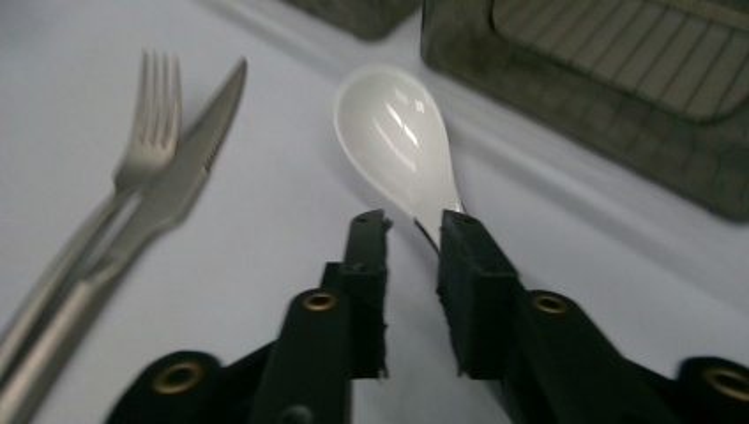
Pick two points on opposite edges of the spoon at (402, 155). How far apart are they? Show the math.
True size ≈ 3.7 cm
Edge pixels: (363, 176), (446, 134)
Apparent size = sqrt((446 - 363)^2 + (176 - 134)^2) = 93 px
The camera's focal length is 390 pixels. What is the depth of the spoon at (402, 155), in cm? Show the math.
Distance from the camera = focal length * true size / apparent size = 390 * 3.7 / 93 = 15.5 cm
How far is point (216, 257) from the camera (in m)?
0.145
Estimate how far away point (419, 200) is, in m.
0.134
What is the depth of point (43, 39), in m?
0.226
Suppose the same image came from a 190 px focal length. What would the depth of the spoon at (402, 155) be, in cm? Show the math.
Distance from the camera = focal length * true size / apparent size = 190 * 3.7 / 93 = 7.6 cm
